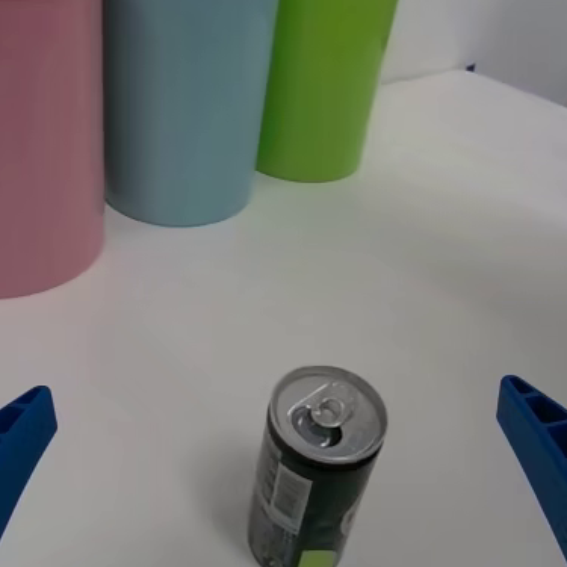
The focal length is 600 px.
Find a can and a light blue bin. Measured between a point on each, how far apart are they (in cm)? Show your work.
Can: pixel (321, 442), depth: about 25.0 cm
Light blue bin: pixel (186, 44), depth: about 44.8 cm
Offset across the image: about 24.6 cm
Depth offset = 44.8 - 25.0 = 19.8 cm
Total distance = sqrt(offset across the image^2 + depth offset^2) = sqrt(24.6^2 + 19.8^2) = 31.6 cm
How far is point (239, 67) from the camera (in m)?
0.479
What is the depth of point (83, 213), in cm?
45.0
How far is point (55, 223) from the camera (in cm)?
42.8
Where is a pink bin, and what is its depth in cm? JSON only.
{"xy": [12, 58], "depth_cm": 34.7}
